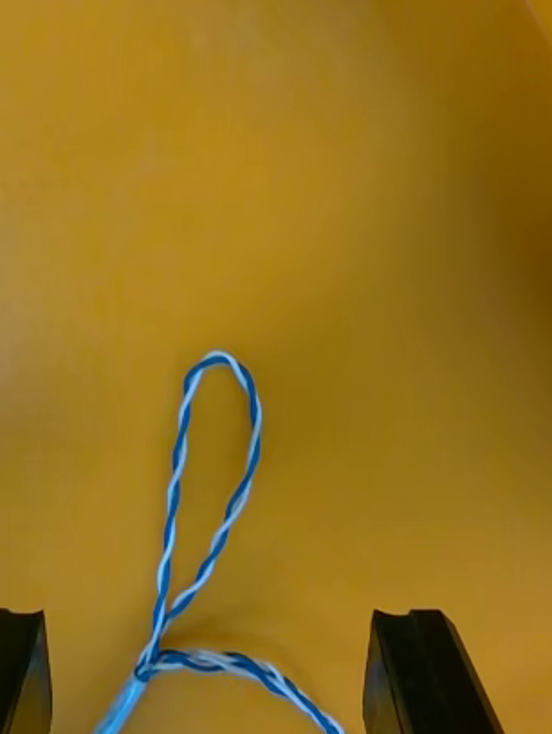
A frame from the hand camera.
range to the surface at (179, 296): 14 cm
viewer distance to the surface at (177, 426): 15 cm
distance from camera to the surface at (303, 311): 14 cm
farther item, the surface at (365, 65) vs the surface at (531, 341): The surface at (531, 341)
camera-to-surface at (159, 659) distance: 16 cm
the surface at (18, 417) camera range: 14 cm
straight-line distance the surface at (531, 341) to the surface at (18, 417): 10 cm
